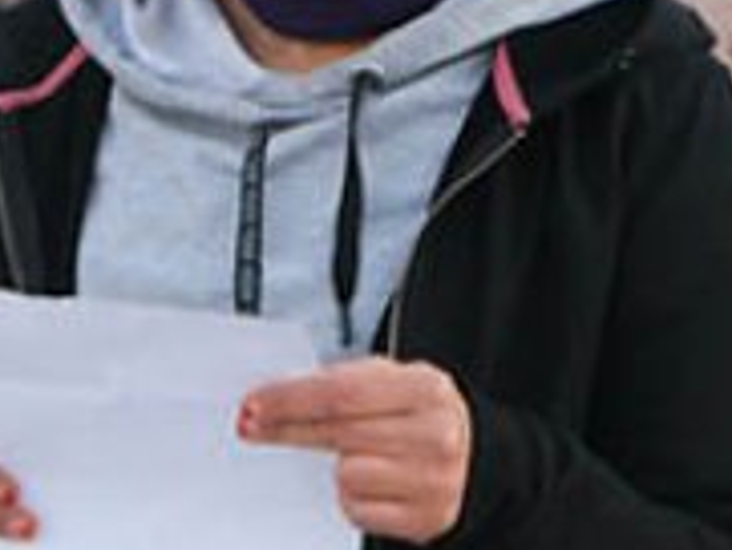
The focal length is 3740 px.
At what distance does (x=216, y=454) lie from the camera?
238 cm

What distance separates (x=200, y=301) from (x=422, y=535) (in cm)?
32

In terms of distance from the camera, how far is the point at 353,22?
2633 millimetres

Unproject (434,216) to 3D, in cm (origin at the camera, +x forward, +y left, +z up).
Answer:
(254, -5, 4)

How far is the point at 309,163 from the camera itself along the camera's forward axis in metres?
2.61

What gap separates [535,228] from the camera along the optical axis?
2559 mm

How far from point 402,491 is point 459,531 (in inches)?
3.6

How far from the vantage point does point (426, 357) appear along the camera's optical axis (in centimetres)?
253

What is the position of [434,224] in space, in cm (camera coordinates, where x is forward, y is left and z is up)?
(255, -5, 3)

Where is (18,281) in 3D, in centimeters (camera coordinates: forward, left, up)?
(265, 25, 0)

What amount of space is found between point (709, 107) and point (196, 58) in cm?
37

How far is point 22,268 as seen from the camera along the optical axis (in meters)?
2.65

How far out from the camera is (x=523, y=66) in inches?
101

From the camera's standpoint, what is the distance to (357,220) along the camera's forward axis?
2.59 m

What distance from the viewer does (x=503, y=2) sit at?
258 centimetres

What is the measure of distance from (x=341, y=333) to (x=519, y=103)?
20 cm

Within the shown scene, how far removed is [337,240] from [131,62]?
21 centimetres

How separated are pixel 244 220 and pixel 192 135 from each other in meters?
0.08
